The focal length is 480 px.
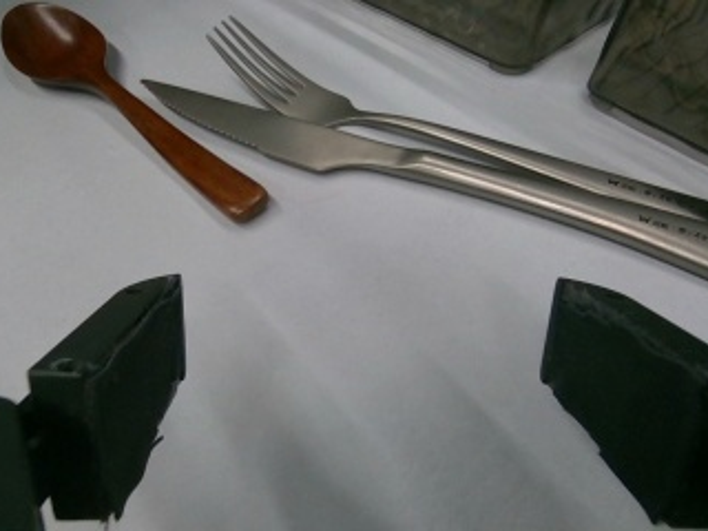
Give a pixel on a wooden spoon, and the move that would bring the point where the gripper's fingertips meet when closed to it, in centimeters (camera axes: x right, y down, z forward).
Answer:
(129, 118), offset (-9.0, -6.6, 7.3)

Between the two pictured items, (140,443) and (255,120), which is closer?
(140,443)

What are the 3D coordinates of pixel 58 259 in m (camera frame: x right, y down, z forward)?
(-0.097, -0.002, 0.151)

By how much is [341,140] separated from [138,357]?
0.12 m

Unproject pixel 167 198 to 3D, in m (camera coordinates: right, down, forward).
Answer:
(-0.067, -0.024, 0.166)

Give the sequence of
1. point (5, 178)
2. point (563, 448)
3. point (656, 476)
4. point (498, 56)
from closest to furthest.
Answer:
point (656, 476), point (563, 448), point (5, 178), point (498, 56)

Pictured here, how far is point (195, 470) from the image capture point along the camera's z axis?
0.11 meters

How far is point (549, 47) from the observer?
0.668 feet

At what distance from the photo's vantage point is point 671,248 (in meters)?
0.14

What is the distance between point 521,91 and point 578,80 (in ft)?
0.08

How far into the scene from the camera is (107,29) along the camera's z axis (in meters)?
0.24

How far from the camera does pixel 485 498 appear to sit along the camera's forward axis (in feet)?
0.35

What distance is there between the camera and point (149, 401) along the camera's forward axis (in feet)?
0.24

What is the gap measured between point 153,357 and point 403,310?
78mm

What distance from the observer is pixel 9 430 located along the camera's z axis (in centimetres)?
5.5

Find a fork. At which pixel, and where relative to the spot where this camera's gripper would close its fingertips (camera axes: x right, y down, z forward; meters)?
[421, 127], offset (0.025, -0.057, 0.066)

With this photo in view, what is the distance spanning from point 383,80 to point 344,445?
0.15 metres

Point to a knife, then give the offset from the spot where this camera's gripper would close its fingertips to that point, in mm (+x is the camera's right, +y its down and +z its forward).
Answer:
[423, 167], offset (23, -40, 52)

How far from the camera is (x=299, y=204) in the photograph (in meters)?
0.16

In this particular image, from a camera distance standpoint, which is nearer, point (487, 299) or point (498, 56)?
point (487, 299)
